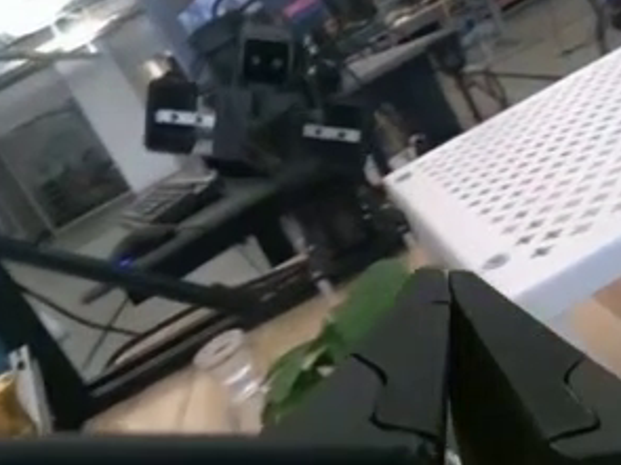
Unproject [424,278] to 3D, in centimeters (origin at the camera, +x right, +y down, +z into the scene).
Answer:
(1.7, 0.7, 10.0)

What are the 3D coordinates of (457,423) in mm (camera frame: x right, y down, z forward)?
(20, 25, 91)

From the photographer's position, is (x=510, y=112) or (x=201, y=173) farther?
(x=201, y=173)

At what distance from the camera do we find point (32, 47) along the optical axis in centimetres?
440.0

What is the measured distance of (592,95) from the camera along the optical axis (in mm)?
355

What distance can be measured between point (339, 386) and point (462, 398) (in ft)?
0.085

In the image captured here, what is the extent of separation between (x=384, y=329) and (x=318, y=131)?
0.527 m

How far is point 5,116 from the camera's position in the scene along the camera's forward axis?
447.0 centimetres

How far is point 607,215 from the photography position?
0.224 metres

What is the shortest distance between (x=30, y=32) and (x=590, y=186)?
4.686 meters

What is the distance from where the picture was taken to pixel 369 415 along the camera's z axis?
0.063 metres

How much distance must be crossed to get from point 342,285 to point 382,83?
1.853 feet

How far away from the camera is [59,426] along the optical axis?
78.0 centimetres

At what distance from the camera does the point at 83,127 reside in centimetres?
454.4

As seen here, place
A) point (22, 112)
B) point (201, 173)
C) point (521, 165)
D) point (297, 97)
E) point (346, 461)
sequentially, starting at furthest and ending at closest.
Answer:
point (22, 112) > point (201, 173) > point (297, 97) > point (521, 165) > point (346, 461)

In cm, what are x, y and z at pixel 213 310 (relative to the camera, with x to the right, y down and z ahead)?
(-10.4, 8.5, 78.1)

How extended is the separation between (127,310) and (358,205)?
0.335 metres

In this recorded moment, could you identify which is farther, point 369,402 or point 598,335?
point 598,335

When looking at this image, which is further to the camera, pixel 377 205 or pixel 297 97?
pixel 377 205

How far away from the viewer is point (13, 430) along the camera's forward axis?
28.8cm

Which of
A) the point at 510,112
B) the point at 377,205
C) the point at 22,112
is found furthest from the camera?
the point at 22,112

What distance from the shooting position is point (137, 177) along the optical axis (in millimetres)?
4653

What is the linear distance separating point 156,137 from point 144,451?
1.910 feet
